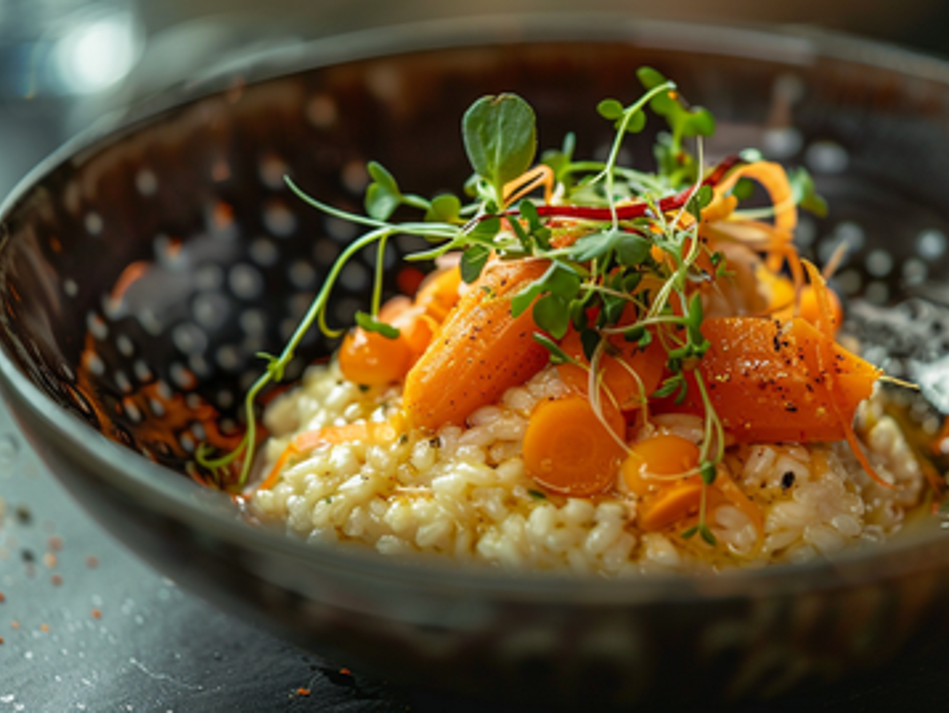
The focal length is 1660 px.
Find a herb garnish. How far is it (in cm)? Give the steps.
Position in the image: (581, 242)
Endpoints: (263, 353), (820, 200)
Apparent size = √((820 - 263)² + (353 - 200)²) = 578 px
Real size ≈ 8.6 cm
Distance from the camera = focal length × real size / apparent size = 1660 × 8.6 / 578 = 24.7 cm
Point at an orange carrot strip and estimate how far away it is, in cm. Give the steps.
Position in the image: (831, 377)
Endpoints: (807, 263), (878, 483)
Apparent size = √((878 - 807)² + (483 - 263)²) = 231 px
Real size ≈ 3.5 cm
Distance from the camera = focal length × real size / apparent size = 1660 × 3.5 / 231 = 25.2 cm
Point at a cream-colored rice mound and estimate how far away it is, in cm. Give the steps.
Position in the image: (558, 528)
Endpoints: (266, 459), (913, 507)
Apparent size = √((913 - 266)² + (507 - 459)²) = 649 px
Real size ≈ 9.4 cm
Distance from the camera = focal length × real size / apparent size = 1660 × 9.4 / 649 = 24.0 cm
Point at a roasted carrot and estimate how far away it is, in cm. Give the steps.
Position in the image: (778, 380)
Endpoints: (690, 375), (868, 393)
Apparent size = √((868 - 690)² + (393 - 375)²) = 179 px
Real size ≈ 2.6 cm
Distance from the camera = focal length × real size / apparent size = 1660 × 2.6 / 179 = 24.1 cm
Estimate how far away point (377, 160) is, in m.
0.307
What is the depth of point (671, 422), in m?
0.242
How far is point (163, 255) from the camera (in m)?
0.285
